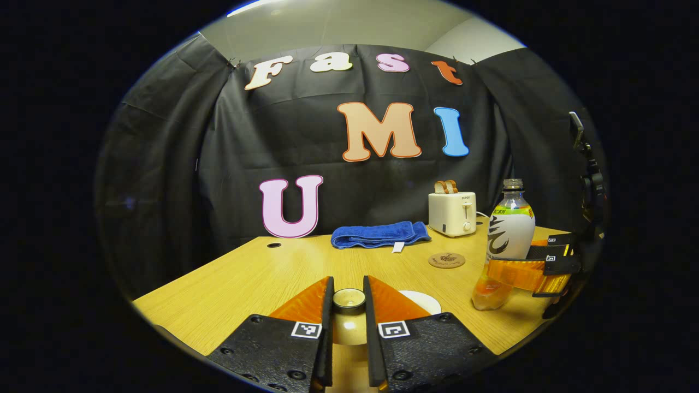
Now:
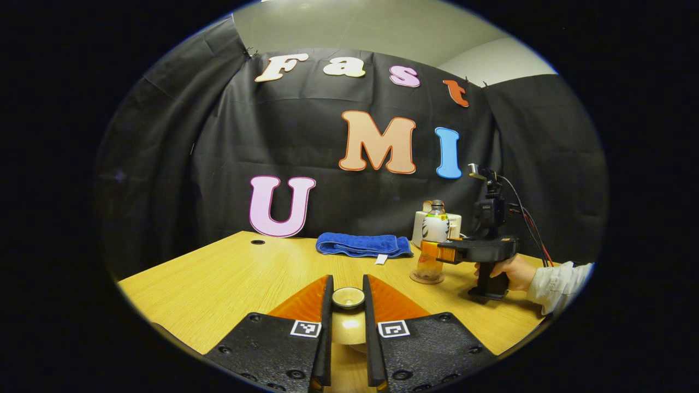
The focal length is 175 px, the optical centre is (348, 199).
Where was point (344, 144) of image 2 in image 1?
[345, 137]
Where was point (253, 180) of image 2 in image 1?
[261, 185]
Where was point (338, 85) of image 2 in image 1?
[328, 80]
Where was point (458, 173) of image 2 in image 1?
[466, 150]
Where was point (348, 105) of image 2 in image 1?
[342, 98]
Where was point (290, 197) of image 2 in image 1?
[300, 196]
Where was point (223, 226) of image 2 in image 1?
[238, 234]
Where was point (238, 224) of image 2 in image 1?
[253, 231]
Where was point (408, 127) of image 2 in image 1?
[406, 111]
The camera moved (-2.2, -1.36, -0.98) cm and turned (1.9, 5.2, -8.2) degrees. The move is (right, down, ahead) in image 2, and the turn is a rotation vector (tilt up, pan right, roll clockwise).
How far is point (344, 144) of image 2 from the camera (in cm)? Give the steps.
In image 1: (345, 137)
Lens distortion: too large to triangulate
Estimated depth ≈ 75.8 cm
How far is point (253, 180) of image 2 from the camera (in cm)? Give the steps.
In image 1: (261, 185)
Lens distortion: too large to triangulate
Estimated depth ≈ 76.5 cm
